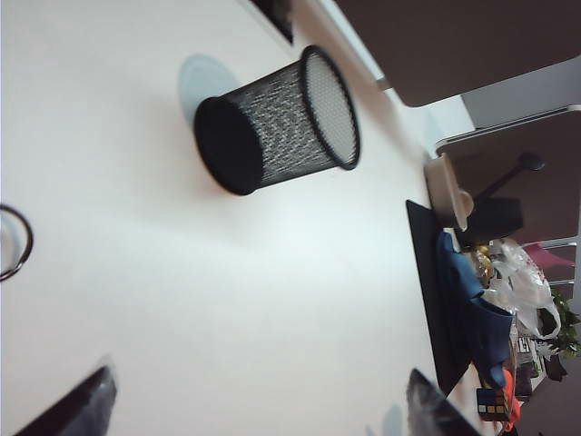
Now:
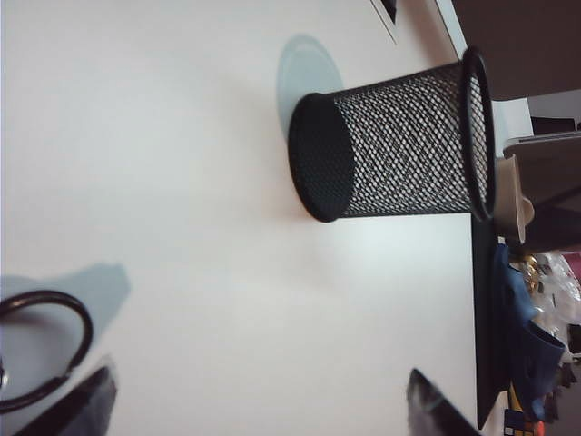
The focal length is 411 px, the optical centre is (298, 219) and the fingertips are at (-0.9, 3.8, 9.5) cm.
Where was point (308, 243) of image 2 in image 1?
[227, 213]
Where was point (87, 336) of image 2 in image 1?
[29, 241]
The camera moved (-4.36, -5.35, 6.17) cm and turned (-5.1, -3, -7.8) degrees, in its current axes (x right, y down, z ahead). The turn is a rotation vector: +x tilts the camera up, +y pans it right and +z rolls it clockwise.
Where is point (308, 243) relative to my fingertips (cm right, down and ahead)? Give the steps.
Same point in image 1: (227, 213)
Lens distortion: small
Without the rotation = (227, 213) rotated by (5.1, 3, 7.8) degrees = (253, 168)
Parallax in y = 168 − 243 = -75 px
Pixels from centre = 168 − 219 = -51 px
Depth = (focal length × move down − pixels from centre × move ahead) / parallax = (411 × (-5.35) − (-51) × 6.17) / (-75) = (-2198.85 − (-314.67)) / (-75) = -1884.18 / (-75) = 25.1 cm
Right of the camera = (x − centre x) × depth / focal length = (308 − 298) × 25.1 / 411 = 0.6 cm
Down from the camera = (y − centre y) × depth / focal length = (243 − 219) × 25.1 / 411 = 1.5 cm
From the fingertips = (right, down, depth) − fingertips = (0.6, 1.5, 25.1) − (-0.9, 3.8, 9.5) = (1.5, -2.3, 15.6) cm
If I closed now, would that point be between the fingertips? no
